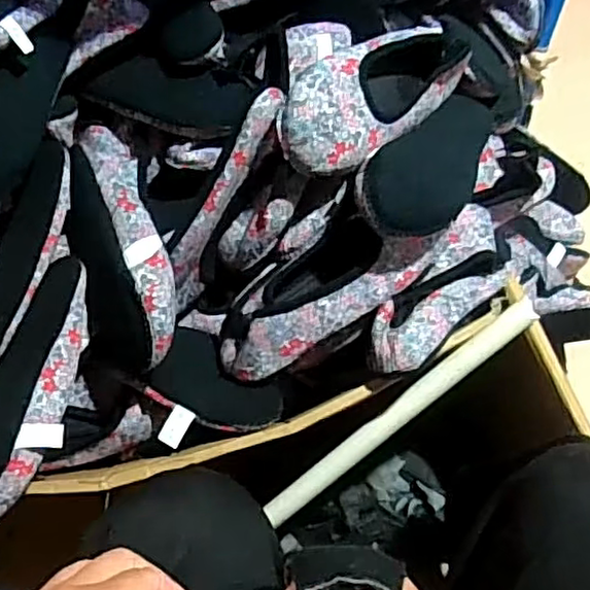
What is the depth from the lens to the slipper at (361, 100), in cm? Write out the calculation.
Opposite edges: (287, 56), (470, 56)
Real size across the line of sight ≈ 17.6 cm
Size in pixels = 470 - 287 = 183 px
Focal length ≈ 680 px
Depth = focal length * real size / size in pixels = 680 * 17.6 / 183 = 65.4 cm
